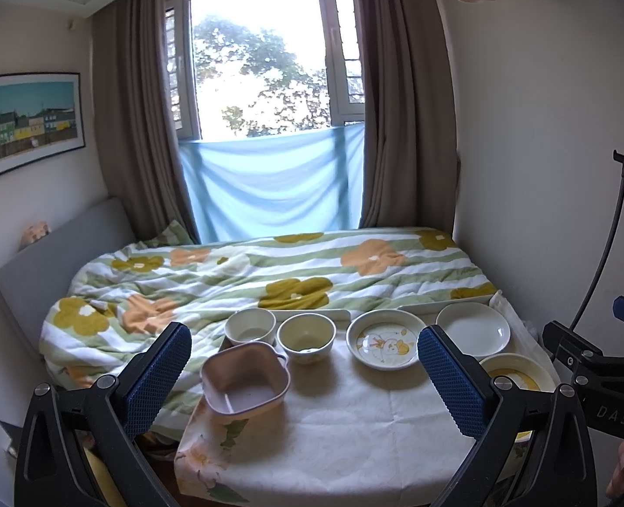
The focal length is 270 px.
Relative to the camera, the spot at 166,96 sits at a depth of 117.3 centimetres.
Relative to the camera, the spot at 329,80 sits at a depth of 130.5 centimetres.
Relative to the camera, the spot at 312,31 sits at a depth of 116.9 centimetres.
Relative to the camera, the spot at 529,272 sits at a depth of 75.9 centimetres.
